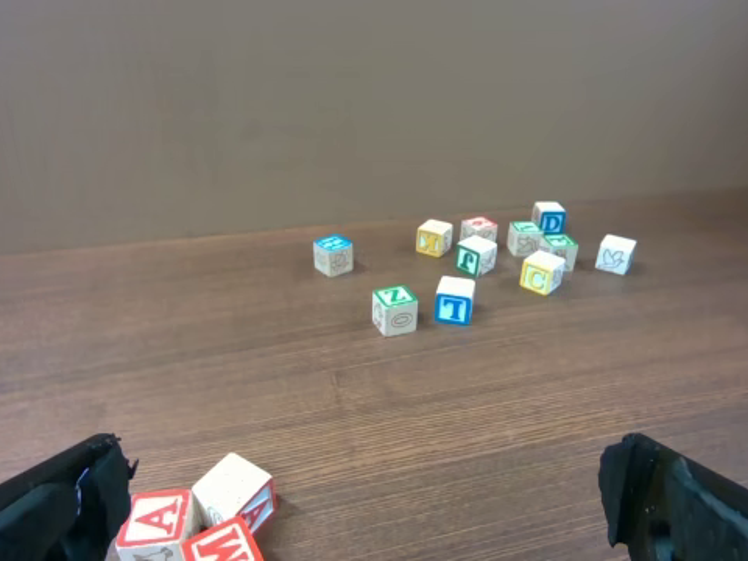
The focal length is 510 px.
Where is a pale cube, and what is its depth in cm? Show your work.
Pixel: (236, 490)
Opposite edges: (208, 470), (261, 523)
Size in pixels = sqrt((261 - 208)^2 + (523 - 470)^2) = 75 px
Actual size ≈ 3.9 cm
Depth = focal length * actual size / size in pixels = 510 * 3.9 / 75 = 26.5 cm
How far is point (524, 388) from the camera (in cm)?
36.7
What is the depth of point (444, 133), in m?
0.61
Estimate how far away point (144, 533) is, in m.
0.23
